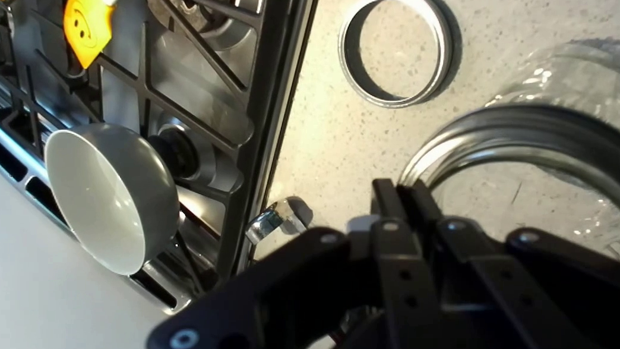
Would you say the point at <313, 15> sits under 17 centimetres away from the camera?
nope
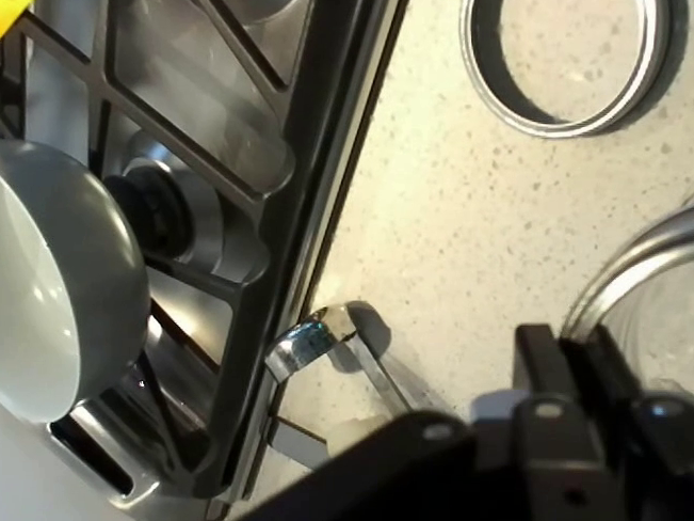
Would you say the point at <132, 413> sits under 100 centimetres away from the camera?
yep
